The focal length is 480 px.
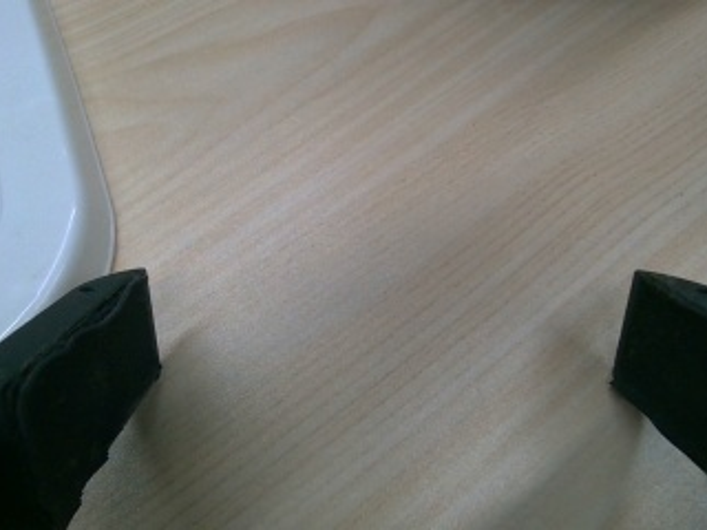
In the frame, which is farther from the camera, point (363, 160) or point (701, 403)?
point (363, 160)

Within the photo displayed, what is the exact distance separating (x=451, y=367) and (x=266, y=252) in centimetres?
4.9

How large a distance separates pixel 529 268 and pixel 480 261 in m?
0.011

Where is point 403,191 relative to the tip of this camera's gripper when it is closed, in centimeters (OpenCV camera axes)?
(0.5, -2.6, 0.7)

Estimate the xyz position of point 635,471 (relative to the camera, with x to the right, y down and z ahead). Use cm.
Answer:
(5.5, 4.0, 9.3)

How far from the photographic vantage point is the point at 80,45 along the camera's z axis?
14.2 cm

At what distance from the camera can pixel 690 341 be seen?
6.9cm

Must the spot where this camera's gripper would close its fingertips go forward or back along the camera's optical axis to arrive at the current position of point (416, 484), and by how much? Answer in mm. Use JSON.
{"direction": "back", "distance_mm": 22}

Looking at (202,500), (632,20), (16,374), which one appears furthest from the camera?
(632,20)

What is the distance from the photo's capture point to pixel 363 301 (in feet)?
0.353

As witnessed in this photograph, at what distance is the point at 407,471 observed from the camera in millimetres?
93

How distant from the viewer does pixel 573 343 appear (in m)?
0.104

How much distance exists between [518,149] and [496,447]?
0.075m

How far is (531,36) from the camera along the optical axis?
0.144 m

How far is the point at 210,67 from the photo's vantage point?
0.452ft

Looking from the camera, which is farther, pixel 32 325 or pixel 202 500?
pixel 202 500

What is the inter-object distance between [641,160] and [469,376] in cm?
7.5

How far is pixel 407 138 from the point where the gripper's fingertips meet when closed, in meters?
0.044

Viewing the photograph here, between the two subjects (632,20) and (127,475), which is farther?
(632,20)

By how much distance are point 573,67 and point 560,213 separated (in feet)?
0.165

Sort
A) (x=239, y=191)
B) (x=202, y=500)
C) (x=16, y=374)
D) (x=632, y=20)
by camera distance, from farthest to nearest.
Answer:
(x=632, y=20)
(x=239, y=191)
(x=202, y=500)
(x=16, y=374)

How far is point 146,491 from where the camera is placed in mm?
91

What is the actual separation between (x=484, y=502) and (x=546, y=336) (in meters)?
0.037

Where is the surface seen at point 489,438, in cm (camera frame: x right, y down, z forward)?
(2.7, 3.4, 9.6)

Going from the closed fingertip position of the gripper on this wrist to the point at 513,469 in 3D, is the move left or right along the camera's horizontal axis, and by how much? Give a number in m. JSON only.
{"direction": "right", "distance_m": 0.024}

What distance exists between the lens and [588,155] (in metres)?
0.125

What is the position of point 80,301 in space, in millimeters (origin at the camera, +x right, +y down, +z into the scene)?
(-44, 6, 75)
